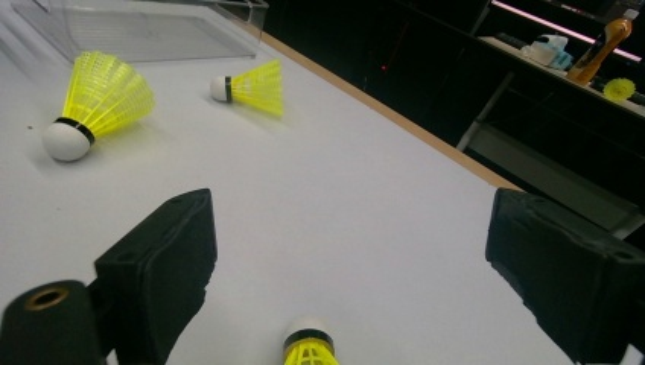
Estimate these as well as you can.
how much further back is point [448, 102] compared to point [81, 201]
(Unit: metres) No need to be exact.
1.5 metres.
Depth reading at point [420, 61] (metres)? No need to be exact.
1.8 metres.
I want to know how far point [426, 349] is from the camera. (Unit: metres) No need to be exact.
0.2 metres.
